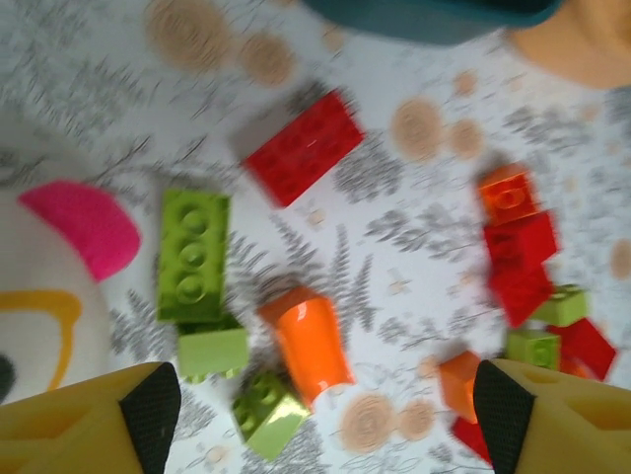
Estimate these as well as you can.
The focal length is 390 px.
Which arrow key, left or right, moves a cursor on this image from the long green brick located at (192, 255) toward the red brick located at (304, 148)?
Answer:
right
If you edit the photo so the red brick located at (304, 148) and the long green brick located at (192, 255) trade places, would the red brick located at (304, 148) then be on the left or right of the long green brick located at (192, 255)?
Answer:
left
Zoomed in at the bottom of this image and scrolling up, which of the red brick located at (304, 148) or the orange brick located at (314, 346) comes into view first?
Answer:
the orange brick
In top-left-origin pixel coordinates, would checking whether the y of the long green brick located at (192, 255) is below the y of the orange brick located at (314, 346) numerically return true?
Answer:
yes
